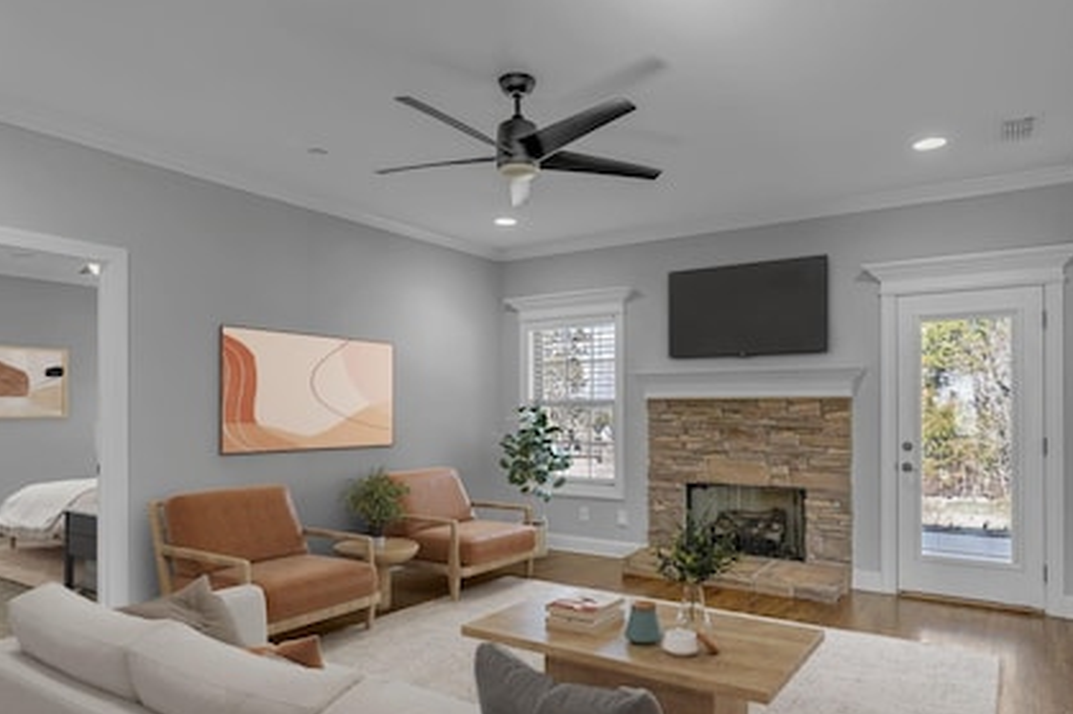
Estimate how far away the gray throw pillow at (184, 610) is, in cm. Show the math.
Edge pixels: (122, 608), (245, 644)
Real size ~ 38.1 cm
Size in pixels = sqrt((245 - 122)**2 + (644 - 608)**2) = 128 px
Focal length ~ 760 px
Distance = focal length * real size / size in pixels = 760 * 38.1 / 128 = 226.2 cm
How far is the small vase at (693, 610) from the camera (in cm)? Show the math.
Edge pixels: (696, 582), (697, 632)
Real size ~ 20.2 cm
Size in pixels = sqrt((697 - 696)**2 + (632 - 582)**2) = 50 px
Distance = focal length * real size / size in pixels = 760 * 20.2 / 50 = 307.0 cm
